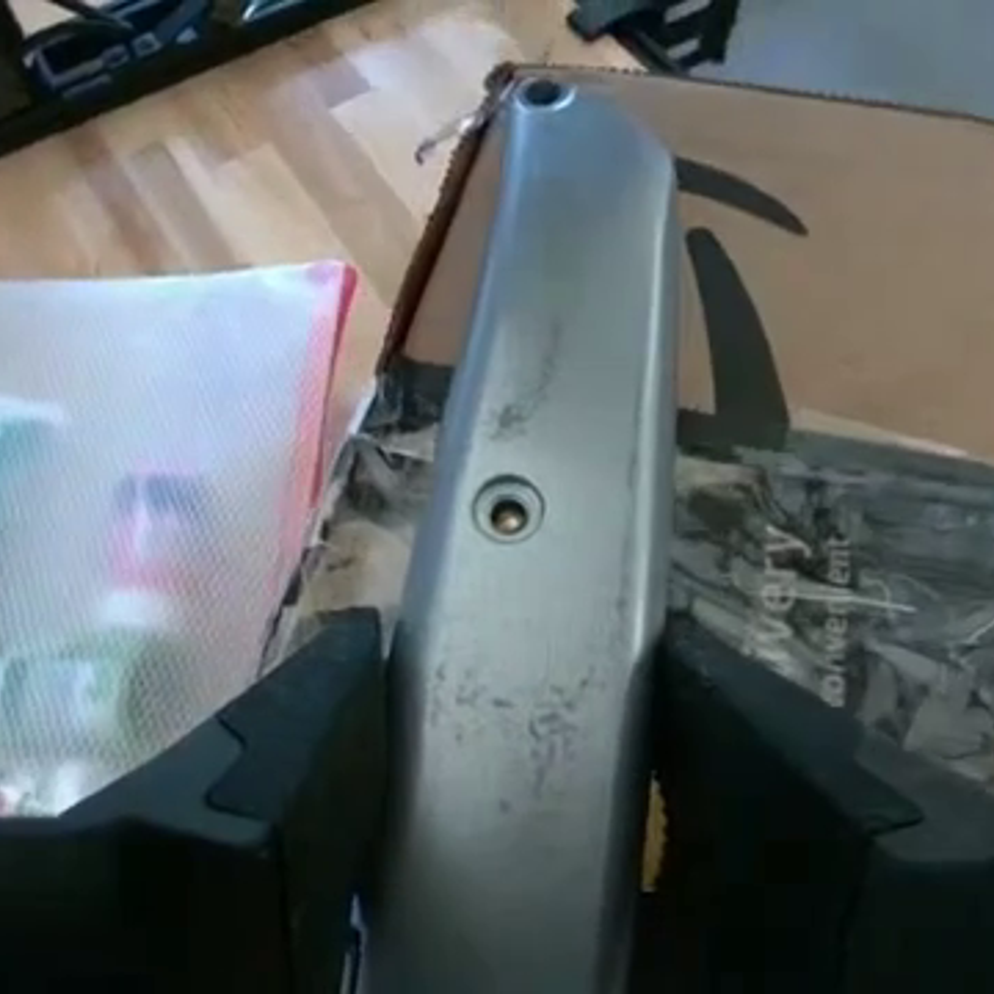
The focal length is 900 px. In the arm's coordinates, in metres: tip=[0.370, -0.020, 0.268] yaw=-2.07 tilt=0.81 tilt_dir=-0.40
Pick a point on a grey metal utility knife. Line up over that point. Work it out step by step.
Grey metal utility knife: at (528, 525)
Where the gripper would land: (501, 661)
Offset right in the image ≈ 0.004 m
Offset up in the image ≈ 0.011 m
Image right, in the arm's axes = (cos(yaw), sin(yaw)) = (cos(-2.07), sin(-2.07)) = (-0.479, -0.878)
Image up, in the arm's axes = (-sin(yaw), cos(yaw)) = (0.878, -0.479)
Move = offset right × image right + offset up × image up = 0.004 × (-0.479, -0.878) + 0.011 × (0.878, -0.479) = (0.008, -0.009) m
Target = tip + move = (0.370, -0.020) + (0.008, -0.009) = (0.378, -0.029) m
Length of the move = √(0.008² + (-0.009)²) = 0.012 m
Lined up before moving (within 0.02 m)? 0.012 < 0.02, so yes
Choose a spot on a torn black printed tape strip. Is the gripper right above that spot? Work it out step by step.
Torn black printed tape strip: at (854, 597)
Where the gripper would land: (501, 661)
Offset right in the image ≈ 0.048 m
Offset up in the image ≈ 0.012 m
Image right, in the arm's axes = (cos(yaw), sin(yaw)) = (cos(-2.07), sin(-2.07)) = (-0.479, -0.878)
Image up, in the arm's axes = (-sin(yaw), cos(yaw)) = (0.878, -0.479)
Move = offset right × image right + offset up × image up = 0.048 × (-0.479, -0.878) + 0.012 × (0.878, -0.479) = (-0.012, -0.048) m
Target = tip + move = (0.370, -0.020) + (-0.012, -0.048) = (0.358, -0.068) m
Length of the move = √((-0.012)² + (-0.048)²) = 0.049 m
Lined up (within 0.02 m)? 0.049 ≥ 0.02, so no
